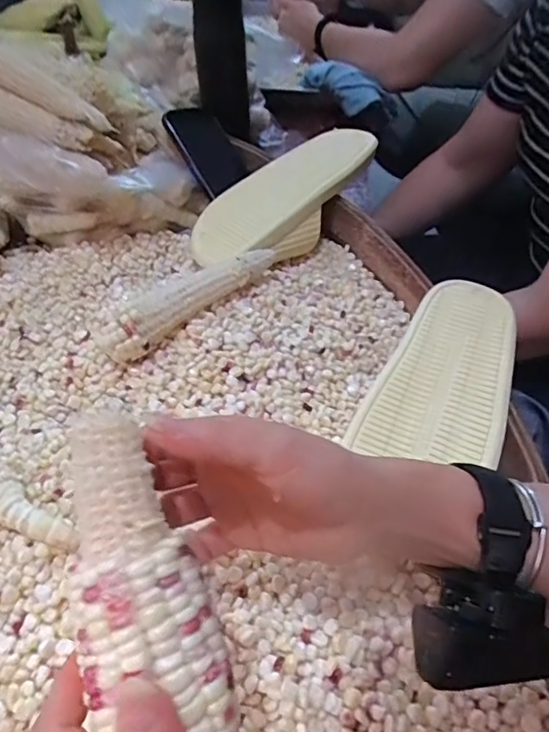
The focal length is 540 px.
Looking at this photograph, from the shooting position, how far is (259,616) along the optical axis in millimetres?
329

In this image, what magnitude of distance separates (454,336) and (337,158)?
0.902 feet

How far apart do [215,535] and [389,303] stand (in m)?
0.330

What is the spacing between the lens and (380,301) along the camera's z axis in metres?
0.534

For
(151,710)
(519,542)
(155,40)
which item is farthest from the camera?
(155,40)

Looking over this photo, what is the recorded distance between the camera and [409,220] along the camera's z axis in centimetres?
92.2

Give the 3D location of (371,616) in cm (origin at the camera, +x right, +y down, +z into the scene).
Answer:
(6.0, 15.5, 33.3)

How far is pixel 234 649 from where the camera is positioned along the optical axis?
317 mm

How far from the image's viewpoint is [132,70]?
71.9 centimetres

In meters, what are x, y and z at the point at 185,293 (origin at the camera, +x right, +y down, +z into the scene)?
(-0.077, -0.063, 0.465)

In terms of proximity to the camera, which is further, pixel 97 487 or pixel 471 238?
pixel 471 238

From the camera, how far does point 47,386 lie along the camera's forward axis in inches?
18.04

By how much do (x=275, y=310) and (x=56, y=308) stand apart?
21.7 cm

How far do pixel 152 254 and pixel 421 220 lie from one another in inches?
20.74

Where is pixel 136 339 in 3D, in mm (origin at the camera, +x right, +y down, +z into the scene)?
(-114, -22, 442)

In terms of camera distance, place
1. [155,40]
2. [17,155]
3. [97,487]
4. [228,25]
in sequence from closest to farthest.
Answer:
[97,487]
[17,155]
[228,25]
[155,40]

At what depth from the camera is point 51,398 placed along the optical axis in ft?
1.491

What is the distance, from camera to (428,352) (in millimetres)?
482

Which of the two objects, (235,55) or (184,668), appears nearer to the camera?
(184,668)

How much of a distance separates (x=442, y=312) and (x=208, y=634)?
1.156 feet

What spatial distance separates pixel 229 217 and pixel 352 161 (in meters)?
0.158

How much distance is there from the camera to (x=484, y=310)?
1.512 feet

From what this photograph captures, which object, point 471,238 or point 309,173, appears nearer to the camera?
point 309,173
